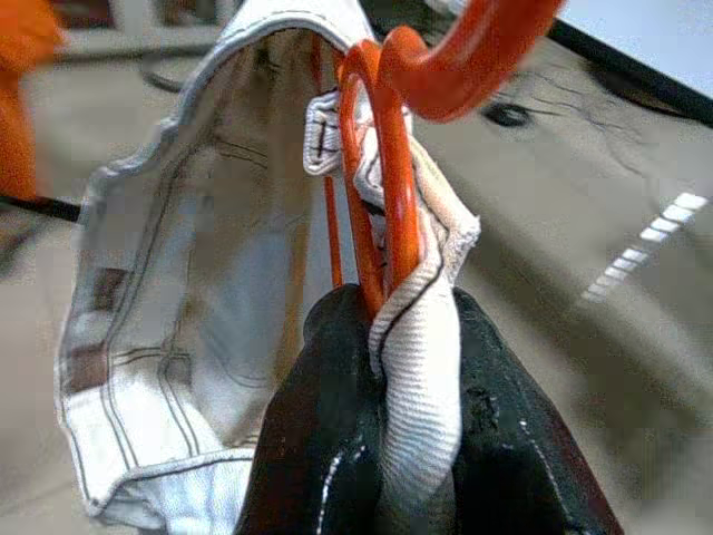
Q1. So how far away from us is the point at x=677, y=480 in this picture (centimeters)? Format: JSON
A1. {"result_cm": 89.1}

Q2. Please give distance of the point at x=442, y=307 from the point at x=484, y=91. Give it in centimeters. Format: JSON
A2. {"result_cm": 3.5}

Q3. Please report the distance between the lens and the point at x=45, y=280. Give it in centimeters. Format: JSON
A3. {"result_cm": 94.0}

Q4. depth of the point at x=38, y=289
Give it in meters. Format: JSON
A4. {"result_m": 0.929}

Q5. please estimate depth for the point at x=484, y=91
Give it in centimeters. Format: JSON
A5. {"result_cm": 7.0}

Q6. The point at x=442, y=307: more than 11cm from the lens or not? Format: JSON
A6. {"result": false}

